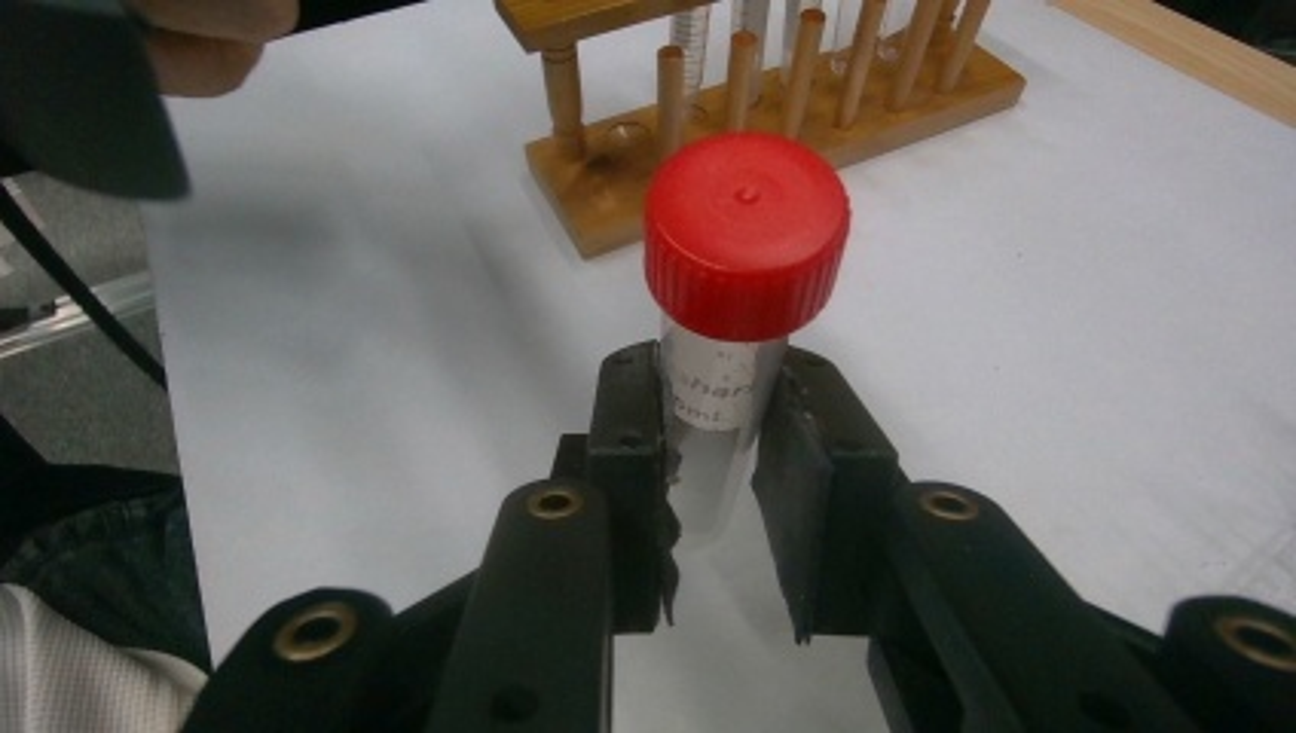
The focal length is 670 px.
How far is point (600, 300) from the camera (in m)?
0.266
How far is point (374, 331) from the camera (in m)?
0.260
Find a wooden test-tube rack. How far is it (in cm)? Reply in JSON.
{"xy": [875, 108], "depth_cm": 30.9}
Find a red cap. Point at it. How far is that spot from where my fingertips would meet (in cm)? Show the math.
Where the fingertips would meet: at (699, 417), depth ≈ 11.2 cm
Red cap: at (750, 206), depth ≈ 5.9 cm
Ahead = object depth - fingertip depth = 5.9 - 11.2 = -5.3 cm
Right of the fingertips ≈ 0.0 cm
Down from the fingertips ≈ -2.3 cm
Straight-line distance = √(ahead² + right² + down²) = √((-5.3)² + 0.0² + (-2.3)²) = 5.8 cm
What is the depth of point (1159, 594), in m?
0.196
